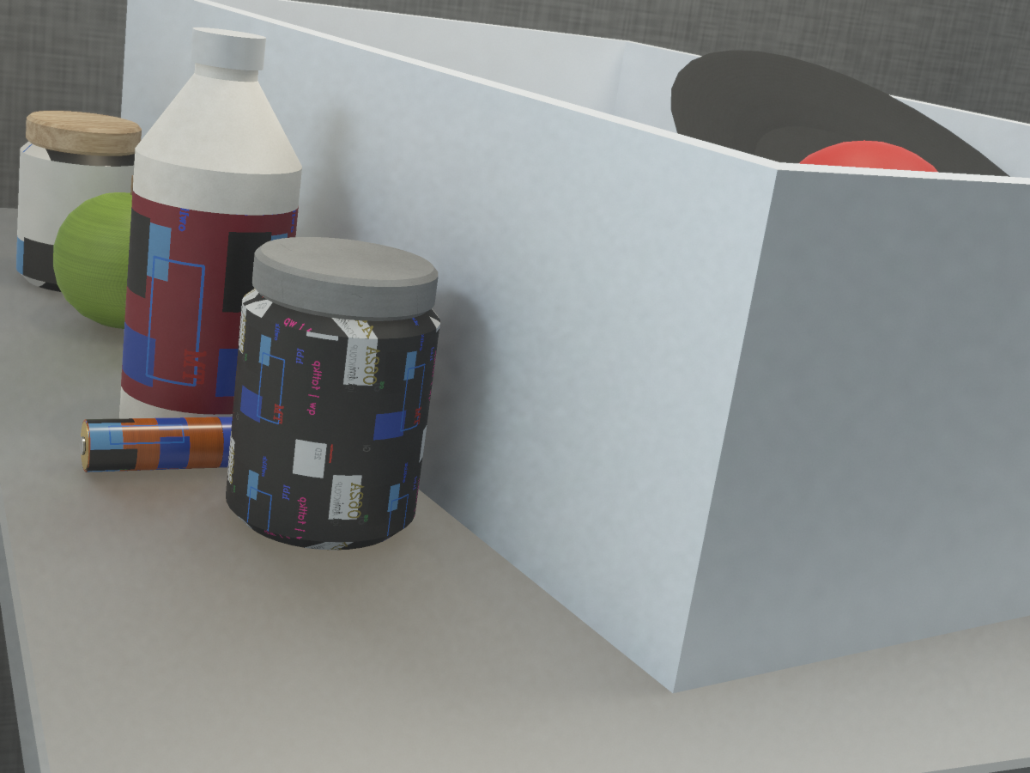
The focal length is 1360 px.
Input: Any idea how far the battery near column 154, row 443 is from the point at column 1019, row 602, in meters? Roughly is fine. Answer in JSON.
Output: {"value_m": 0.35}
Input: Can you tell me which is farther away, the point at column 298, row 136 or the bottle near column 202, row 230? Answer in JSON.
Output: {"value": "point at column 298, row 136"}
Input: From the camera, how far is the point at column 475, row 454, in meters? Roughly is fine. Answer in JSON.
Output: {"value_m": 0.53}
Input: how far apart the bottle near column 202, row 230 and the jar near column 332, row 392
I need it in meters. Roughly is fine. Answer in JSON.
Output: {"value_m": 0.12}
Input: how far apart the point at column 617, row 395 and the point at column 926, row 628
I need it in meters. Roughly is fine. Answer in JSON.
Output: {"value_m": 0.15}
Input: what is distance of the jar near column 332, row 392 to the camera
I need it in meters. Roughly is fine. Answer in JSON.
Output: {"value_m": 0.48}
